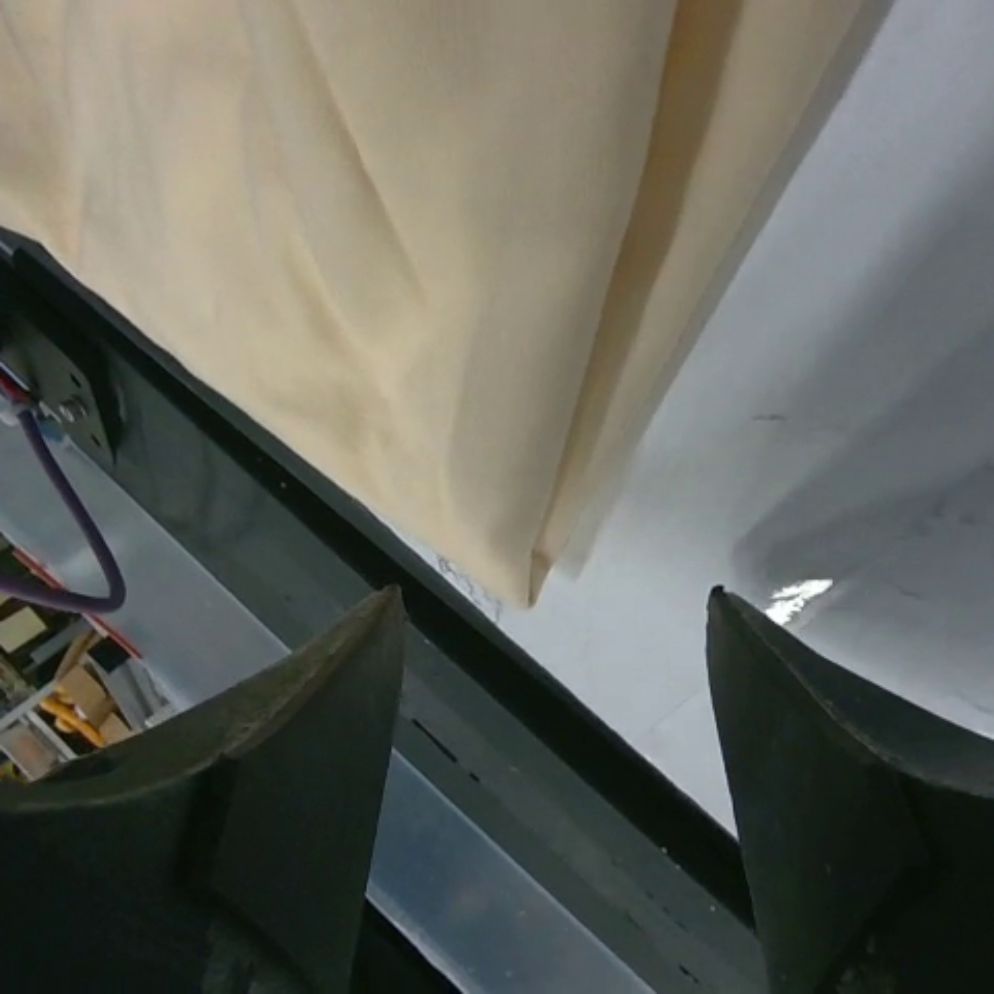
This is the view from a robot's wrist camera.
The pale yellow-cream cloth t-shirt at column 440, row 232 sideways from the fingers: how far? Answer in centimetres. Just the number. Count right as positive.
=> -1.4
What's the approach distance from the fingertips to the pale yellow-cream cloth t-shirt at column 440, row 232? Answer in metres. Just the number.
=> 0.016
